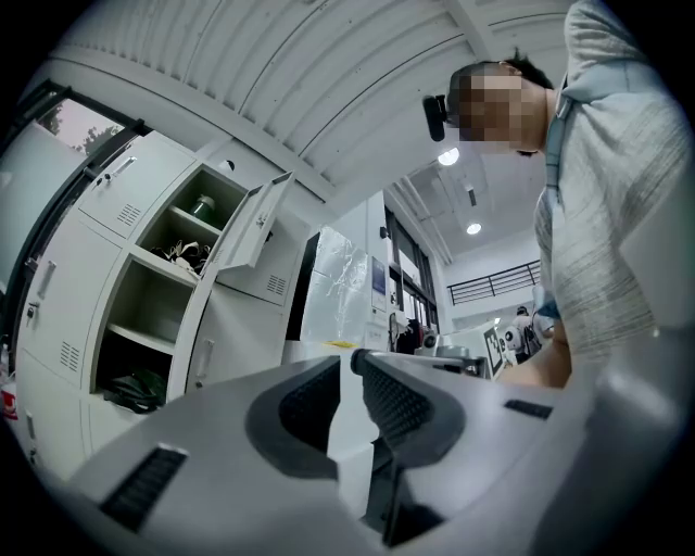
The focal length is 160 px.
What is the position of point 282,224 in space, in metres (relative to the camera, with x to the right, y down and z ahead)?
(-0.281, -0.229, 0.664)

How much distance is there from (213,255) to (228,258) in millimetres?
143

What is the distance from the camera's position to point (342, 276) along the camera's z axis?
0.903 m

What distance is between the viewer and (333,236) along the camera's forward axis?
0.938 metres

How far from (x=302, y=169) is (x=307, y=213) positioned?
0.444 metres

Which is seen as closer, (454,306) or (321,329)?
(321,329)

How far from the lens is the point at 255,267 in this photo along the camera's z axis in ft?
1.751

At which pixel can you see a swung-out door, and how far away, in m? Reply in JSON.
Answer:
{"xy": [256, 223], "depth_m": 0.405}

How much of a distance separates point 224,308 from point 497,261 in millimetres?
6212

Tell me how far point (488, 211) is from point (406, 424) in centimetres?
552.7

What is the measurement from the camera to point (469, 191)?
118.90 inches

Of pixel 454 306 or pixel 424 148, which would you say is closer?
pixel 424 148

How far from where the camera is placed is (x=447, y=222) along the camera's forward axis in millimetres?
4133

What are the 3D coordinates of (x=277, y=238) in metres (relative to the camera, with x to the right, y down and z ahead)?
(-0.286, -0.157, 0.626)

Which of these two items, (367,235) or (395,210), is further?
(395,210)

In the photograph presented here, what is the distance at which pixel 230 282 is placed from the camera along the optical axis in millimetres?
457

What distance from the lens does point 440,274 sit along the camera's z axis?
4.728 meters

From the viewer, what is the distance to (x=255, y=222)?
422 mm
